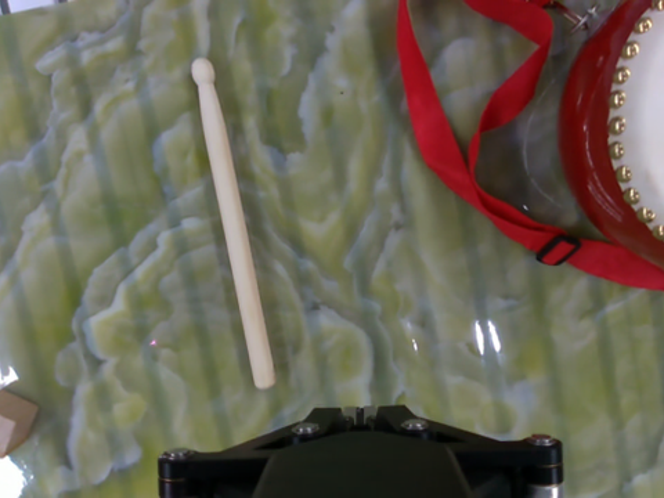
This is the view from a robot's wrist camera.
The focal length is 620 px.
In camera coordinates, the spot at pixel column 558, row 285 has a depth of 0.434 m.
In camera coordinates, the spot at pixel column 370, row 103 has a depth of 0.427 m.
In camera coordinates, the spot at pixel column 483, row 357 has a depth of 0.443 m.
In camera coordinates, the spot at pixel column 303, row 165 has a depth of 0.436 m.
In camera coordinates, the spot at pixel column 454, row 181 has a depth of 0.419 m.
In camera coordinates, the spot at pixel column 169, row 256 has a depth of 0.448 m.
The spot at pixel column 139, row 404 appears at a camera distance of 0.462 m.
As the crow flies, the spot at pixel column 370, row 103 to the spot at pixel column 139, row 404 is 0.272 m.
